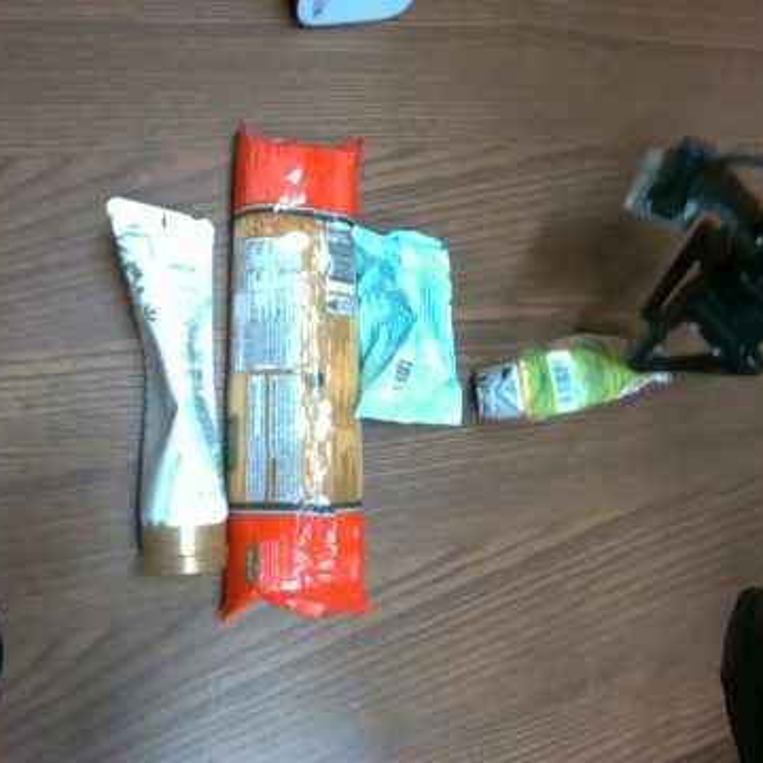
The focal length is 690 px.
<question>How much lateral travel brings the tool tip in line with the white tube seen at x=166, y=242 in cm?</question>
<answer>Left 10.6 centimeters</answer>
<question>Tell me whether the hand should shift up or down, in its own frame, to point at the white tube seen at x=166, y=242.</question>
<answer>Down</answer>
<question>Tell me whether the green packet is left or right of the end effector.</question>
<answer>Right</answer>
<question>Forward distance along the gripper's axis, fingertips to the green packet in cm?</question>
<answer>Roughly 33.1 centimeters</answer>
